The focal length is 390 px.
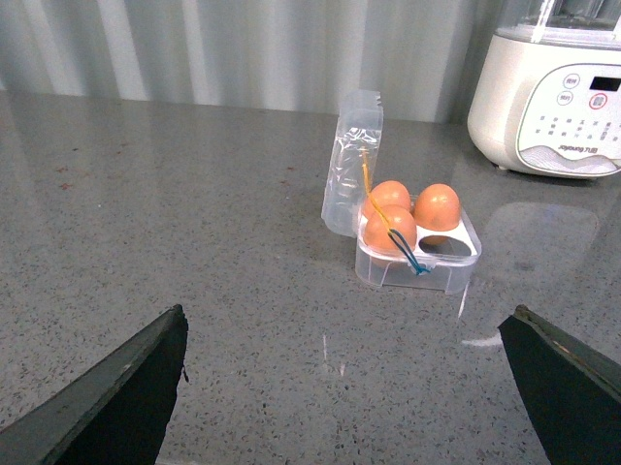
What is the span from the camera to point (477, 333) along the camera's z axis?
10.94 inches

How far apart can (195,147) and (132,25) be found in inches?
13.02

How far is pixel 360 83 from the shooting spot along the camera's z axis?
0.727m

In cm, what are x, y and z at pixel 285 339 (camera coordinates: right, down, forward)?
(-1.6, 6.9, 26.4)

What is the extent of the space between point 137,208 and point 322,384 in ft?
0.925

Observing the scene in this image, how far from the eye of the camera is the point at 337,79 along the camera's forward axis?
2.385 ft

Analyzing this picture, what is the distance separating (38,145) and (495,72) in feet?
2.100

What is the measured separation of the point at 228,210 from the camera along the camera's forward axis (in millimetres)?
412

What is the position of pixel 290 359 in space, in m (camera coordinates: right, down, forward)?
(-0.012, 0.078, 0.250)

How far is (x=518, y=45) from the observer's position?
466 mm

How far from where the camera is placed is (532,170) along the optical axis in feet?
1.663

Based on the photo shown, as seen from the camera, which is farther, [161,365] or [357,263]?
[357,263]

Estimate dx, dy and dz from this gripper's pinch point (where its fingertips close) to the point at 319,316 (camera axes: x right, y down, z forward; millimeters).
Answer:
(-1, 36, 183)

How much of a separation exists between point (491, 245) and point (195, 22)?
0.637 m

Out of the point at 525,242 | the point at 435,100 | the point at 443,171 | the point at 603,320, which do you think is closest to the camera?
the point at 603,320

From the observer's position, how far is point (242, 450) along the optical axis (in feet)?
0.655

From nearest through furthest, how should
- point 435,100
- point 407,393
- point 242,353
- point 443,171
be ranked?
point 407,393 → point 242,353 → point 443,171 → point 435,100

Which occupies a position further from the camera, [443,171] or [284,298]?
[443,171]

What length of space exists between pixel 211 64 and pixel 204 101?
72 millimetres

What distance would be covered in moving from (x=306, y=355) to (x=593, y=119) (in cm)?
45.4

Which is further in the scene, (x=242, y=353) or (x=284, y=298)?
(x=284, y=298)

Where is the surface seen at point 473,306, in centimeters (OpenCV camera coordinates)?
(12.9, 5.3, 30.2)

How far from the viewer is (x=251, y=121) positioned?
2.286 feet

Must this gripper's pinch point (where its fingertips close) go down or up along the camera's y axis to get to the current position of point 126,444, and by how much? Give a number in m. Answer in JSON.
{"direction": "down", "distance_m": 0.018}

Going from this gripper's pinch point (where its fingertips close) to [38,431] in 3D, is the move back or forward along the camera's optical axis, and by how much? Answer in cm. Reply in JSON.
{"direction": "back", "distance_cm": 4.2}

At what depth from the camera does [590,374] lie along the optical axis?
0.074m

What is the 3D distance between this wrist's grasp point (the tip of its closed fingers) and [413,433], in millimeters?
148
